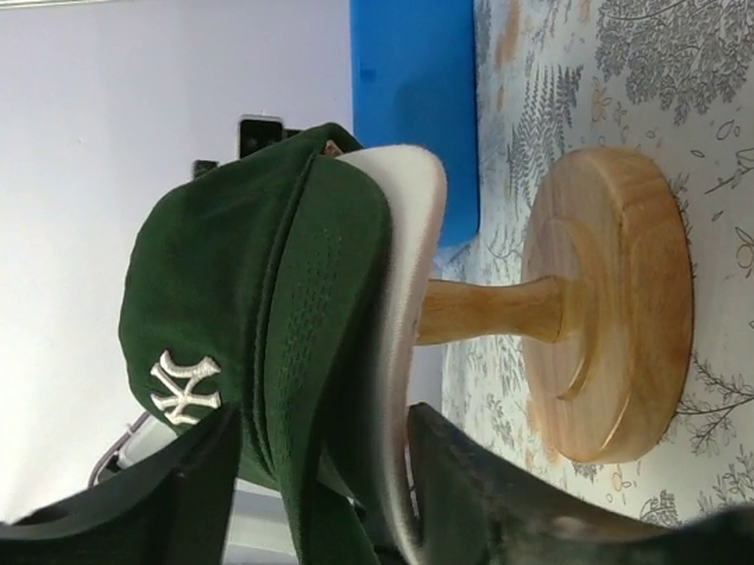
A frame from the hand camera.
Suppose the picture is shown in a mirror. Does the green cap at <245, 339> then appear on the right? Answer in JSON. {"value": "yes"}
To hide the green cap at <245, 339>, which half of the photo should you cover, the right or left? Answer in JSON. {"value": "left"}
